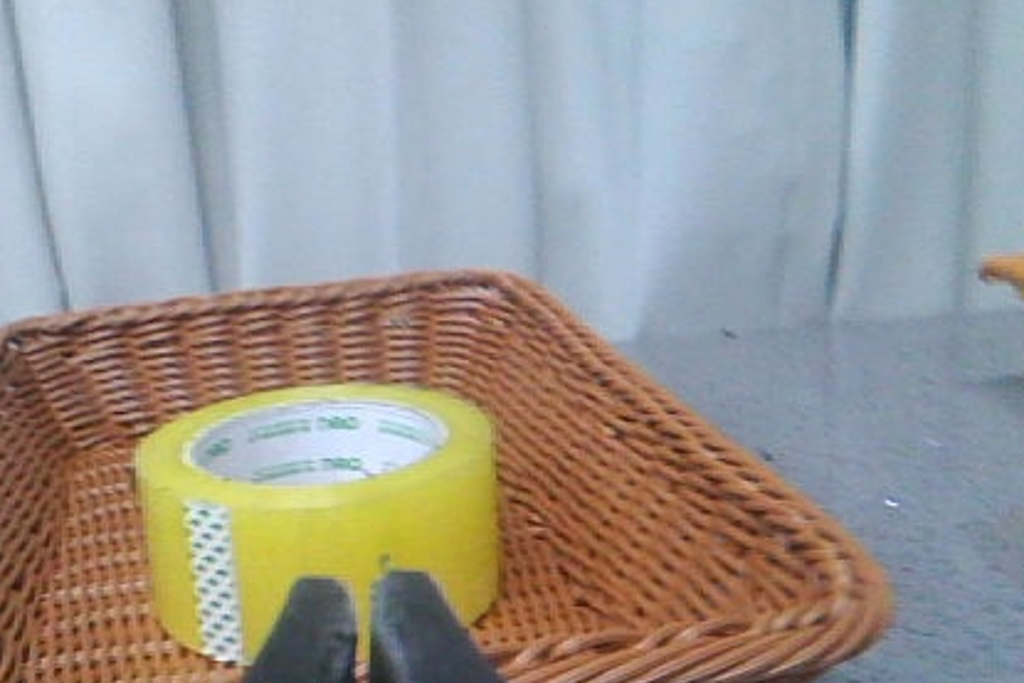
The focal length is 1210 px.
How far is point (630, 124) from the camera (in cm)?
65.9
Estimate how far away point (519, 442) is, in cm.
46.4
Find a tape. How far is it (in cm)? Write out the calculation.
Pixel: (346, 484)
Edge pixels: (149, 540), (494, 496)
Span in pixels = sqrt((494 - 149)^2 + (540 - 496)^2) = 348 px
True span ≈ 10.1 cm
Depth = focal length * true span / span in pixels = 1210 * 10.1 / 348 = 35.1 cm
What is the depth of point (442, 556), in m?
0.342
